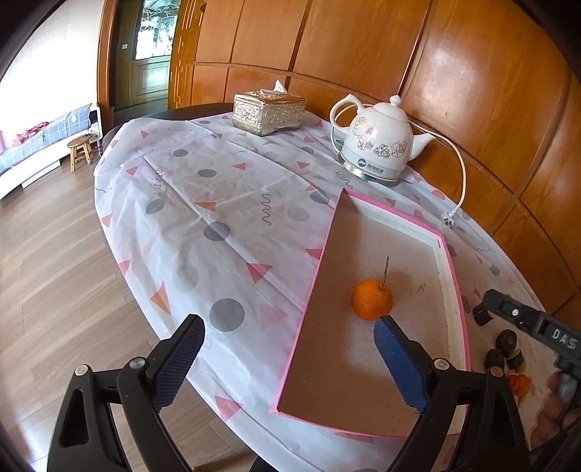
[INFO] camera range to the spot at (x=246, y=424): 14.4 cm
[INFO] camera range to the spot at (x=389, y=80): 40.4 cm
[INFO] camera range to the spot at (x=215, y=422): 14.6 cm
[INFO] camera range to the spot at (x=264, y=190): 32.1 cm
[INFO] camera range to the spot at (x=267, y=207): 29.5 cm
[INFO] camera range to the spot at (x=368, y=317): 18.8 cm
